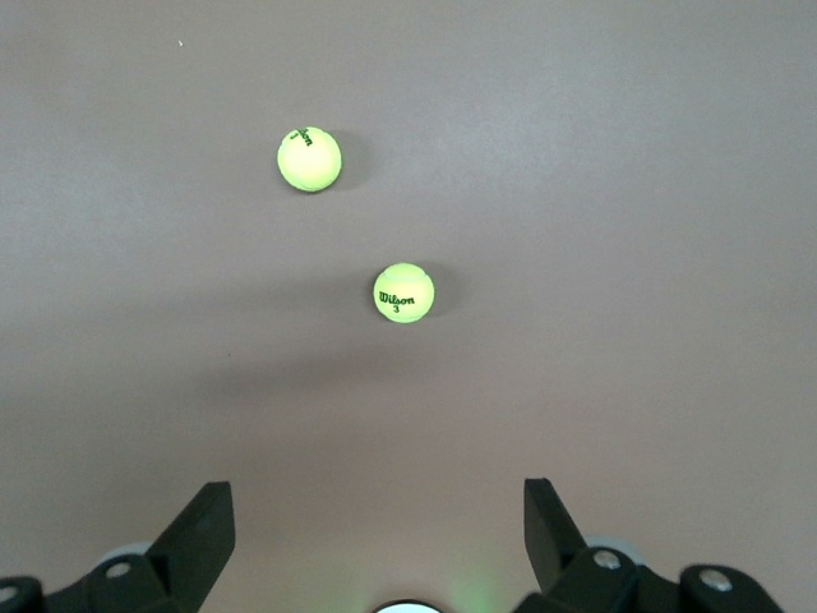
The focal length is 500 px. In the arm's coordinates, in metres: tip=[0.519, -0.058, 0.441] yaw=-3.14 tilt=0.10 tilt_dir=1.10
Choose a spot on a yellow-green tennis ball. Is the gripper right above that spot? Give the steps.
Yellow-green tennis ball: at (404, 287)
Where the gripper would land: (413, 292)
Offset right in the image ≈ -0.011 m
Offset up in the image ≈ 0.005 m
Image right, in the arm's axes = (cos(yaw), sin(yaw)) = (cos(-3.14), sin(-3.14)) = (-1.000, -0.002)
Image up, in the arm's axes = (-sin(yaw), cos(yaw)) = (0.002, -1.000)
Move = offset right · image right + offset up · image up = -0.011 · (-1.000, -0.002) + 0.005 · (0.002, -1.000) = (0.011, -0.005) m
Goal = tip + move = (0.519, -0.058) + (0.011, -0.005) = (0.530, -0.063) m
Distance to move = √(0.011² + (-0.005)²) = 0.012 m
Lined up (within 0.02 m)? 0.012 < 0.02, so yes
